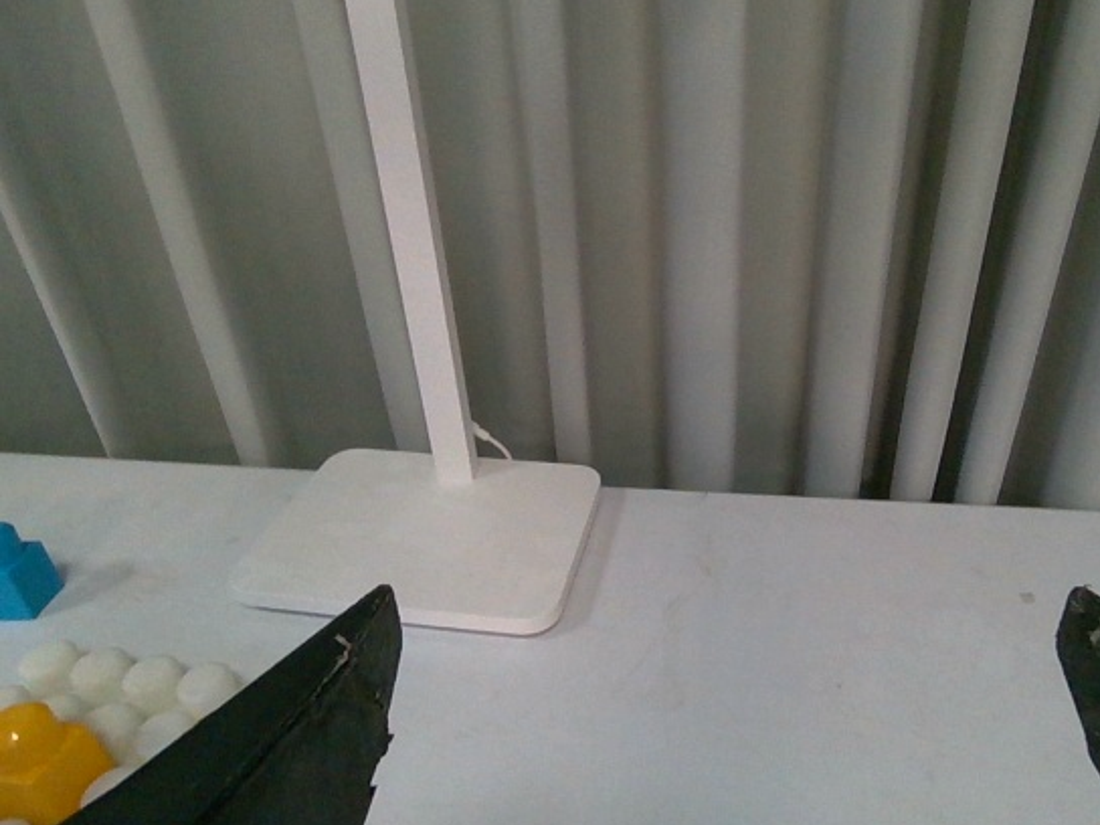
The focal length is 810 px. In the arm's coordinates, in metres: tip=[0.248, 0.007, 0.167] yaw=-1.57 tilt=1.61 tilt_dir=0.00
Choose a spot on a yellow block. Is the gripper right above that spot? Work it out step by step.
Yellow block: pixel (39, 761)
Going straight down, the gripper lands: below the picture
Error right in the picture ≈ -0.263 m
Error up in the picture ≈ 0.146 m
Picture right, in the arm's axes = (cos(yaw), sin(yaw)) = (cos(-1.57), sin(-1.57)) = (0.001, -1.000)
Picture up, in the arm's axes = (-sin(yaw), cos(yaw)) = (1.000, 0.001)
Move = error right · picture right + error up · picture up = -0.263 · (0.001, -1.000) + 0.146 · (1.000, 0.001) = (0.146, 0.263) m
Goal = tip + move = (0.248, 0.007) + (0.146, 0.263) = (0.394, 0.270) m
Length of the move = √(0.146² + 0.263²) = 0.301 m
Lined up (within 0.02 m)? 0.301 ≥ 0.02, so no
